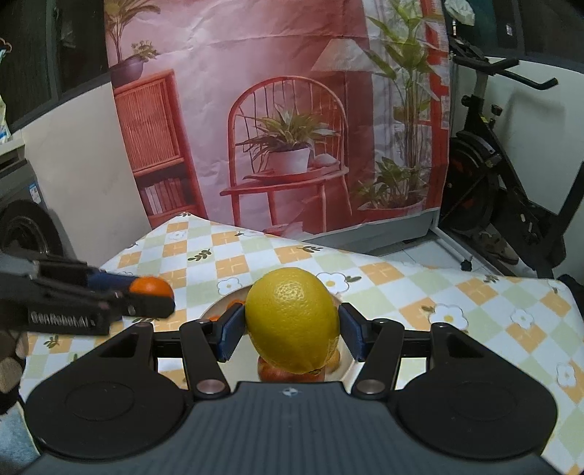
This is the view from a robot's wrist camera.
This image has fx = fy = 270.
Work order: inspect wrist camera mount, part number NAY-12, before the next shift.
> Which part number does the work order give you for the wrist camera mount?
The part number is NAY-12.
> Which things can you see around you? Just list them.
Yellow fruit, orange fruit, plate, tablecloth, robot arm, exercise bike, potted plants, red chair
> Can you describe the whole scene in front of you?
I'm looking past my two black gripper fingers, with a round yellow fruit between them, at a table where more fruit sits on a plate. Another black robot arm reaches in from the left near a small orange fruit. Behind the table are a pink backdrop showing a red chair and potted plants, and a black exercise bike.
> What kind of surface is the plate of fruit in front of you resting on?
A table with a checkered, floral cloth
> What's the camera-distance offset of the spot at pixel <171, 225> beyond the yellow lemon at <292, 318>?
52.3 cm
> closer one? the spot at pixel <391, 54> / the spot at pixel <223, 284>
the spot at pixel <223, 284>
